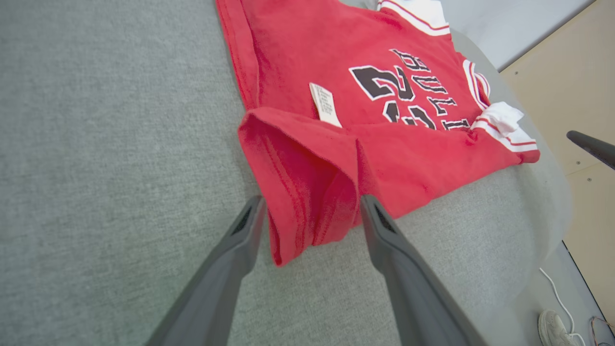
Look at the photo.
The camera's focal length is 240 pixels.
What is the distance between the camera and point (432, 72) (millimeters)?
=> 291 millimeters
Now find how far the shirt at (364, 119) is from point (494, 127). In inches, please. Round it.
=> 8 inches
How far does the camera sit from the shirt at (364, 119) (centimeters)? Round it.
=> 19 centimeters
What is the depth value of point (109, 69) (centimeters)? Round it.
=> 13 centimeters
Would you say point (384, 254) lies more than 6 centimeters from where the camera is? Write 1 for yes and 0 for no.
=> 1
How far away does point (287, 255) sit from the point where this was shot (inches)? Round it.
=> 5 inches
